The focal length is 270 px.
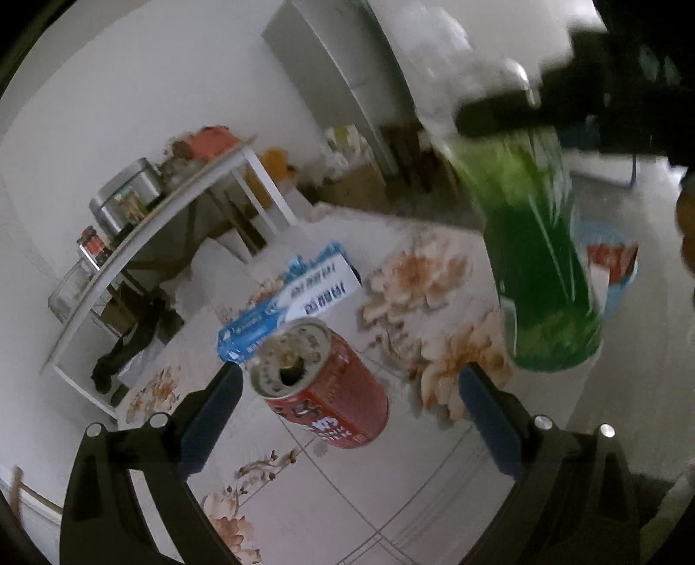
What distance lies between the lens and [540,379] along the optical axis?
13.8 cm

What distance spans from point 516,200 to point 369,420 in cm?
14.8

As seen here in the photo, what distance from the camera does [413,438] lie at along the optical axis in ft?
0.514

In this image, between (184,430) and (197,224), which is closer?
(184,430)

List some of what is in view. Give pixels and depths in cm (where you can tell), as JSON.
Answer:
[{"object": "bottle", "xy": [539, 260]}, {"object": "red drink can", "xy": [323, 384], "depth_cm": 13.0}, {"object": "floral table", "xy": [347, 491], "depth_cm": 14.6}]

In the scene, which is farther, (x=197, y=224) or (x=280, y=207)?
(x=197, y=224)

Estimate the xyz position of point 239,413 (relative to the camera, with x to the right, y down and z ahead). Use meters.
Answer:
(-0.113, 0.126, 0.246)

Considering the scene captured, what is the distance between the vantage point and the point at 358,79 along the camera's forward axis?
128.4 centimetres

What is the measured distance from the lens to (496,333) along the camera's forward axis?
18.0cm

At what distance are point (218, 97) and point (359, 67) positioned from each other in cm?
98.6

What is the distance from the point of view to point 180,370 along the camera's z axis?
1.221 feet

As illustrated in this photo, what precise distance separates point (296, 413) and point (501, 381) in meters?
0.133

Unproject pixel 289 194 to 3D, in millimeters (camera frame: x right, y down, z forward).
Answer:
(-340, -586, 1492)

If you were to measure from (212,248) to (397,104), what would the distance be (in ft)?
4.875

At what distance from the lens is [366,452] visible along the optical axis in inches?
6.45

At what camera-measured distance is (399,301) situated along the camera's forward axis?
10.07 inches

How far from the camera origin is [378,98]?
1399 mm

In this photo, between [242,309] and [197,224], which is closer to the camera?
[242,309]
